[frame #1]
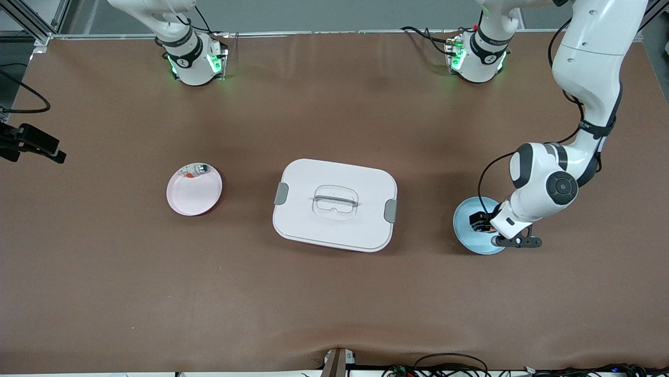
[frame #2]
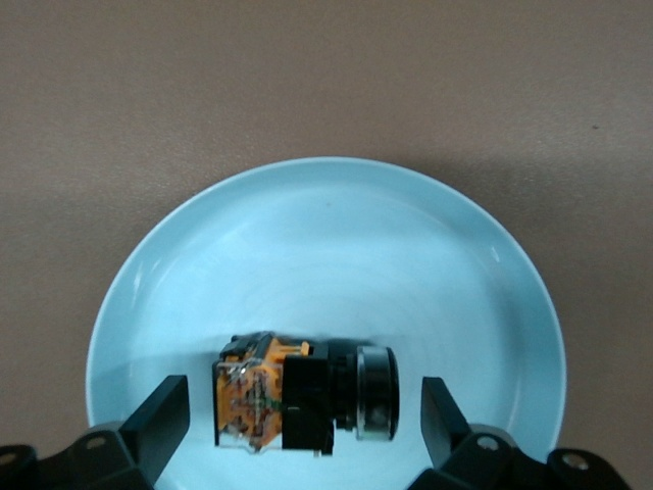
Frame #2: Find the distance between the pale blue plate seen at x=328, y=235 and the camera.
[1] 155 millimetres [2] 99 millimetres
1
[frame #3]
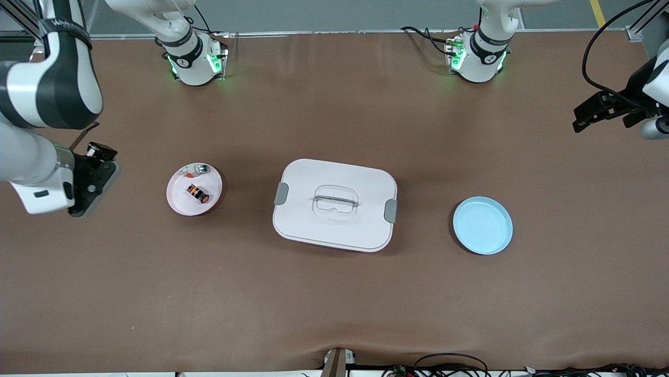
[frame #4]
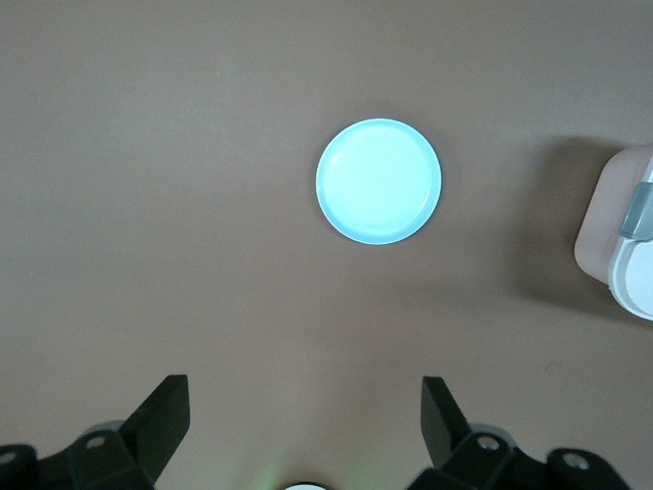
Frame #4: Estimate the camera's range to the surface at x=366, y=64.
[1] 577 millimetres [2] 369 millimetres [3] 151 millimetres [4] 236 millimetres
1
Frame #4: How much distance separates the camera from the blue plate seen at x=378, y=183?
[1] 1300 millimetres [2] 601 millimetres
2
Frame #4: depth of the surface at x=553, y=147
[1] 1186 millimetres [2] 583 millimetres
2
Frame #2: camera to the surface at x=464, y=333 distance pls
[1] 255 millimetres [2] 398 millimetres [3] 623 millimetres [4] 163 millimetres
4
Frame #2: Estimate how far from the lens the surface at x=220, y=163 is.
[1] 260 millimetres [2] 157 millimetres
2
